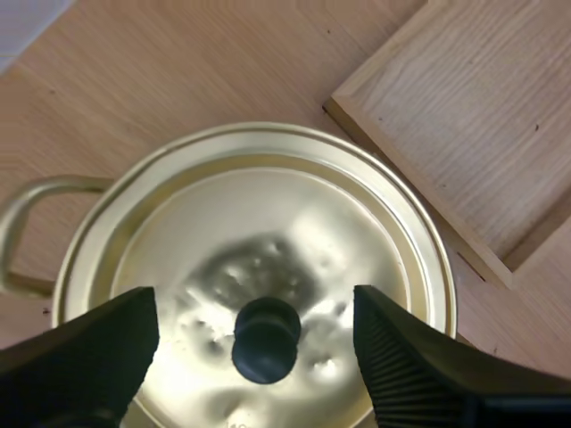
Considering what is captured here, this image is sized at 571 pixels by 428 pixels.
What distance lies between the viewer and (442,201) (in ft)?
0.670

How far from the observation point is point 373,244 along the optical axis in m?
0.153

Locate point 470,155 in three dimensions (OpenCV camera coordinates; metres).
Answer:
(0.115, -0.034, 0.219)

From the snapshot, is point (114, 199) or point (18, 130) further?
point (18, 130)

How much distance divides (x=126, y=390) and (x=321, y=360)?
8.2 centimetres

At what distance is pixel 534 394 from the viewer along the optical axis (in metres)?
0.049

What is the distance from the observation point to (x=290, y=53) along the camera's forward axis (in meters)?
0.217

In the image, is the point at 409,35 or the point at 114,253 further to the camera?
the point at 409,35

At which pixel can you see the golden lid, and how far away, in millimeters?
[268, 215], 149 millimeters

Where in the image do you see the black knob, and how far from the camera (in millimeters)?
(266, 339), 113 millimeters

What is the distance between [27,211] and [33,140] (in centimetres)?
10.8

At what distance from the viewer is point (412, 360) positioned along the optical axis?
6.9cm

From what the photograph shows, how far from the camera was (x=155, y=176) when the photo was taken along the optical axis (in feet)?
0.462

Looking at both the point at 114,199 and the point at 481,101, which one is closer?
the point at 114,199

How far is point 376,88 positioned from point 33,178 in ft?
0.710

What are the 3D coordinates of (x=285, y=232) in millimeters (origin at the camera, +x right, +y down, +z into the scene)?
(-2, 10, 148)

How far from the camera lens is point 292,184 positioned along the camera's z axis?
0.494 ft

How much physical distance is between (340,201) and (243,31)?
0.134 metres

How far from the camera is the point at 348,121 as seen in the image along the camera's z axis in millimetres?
204
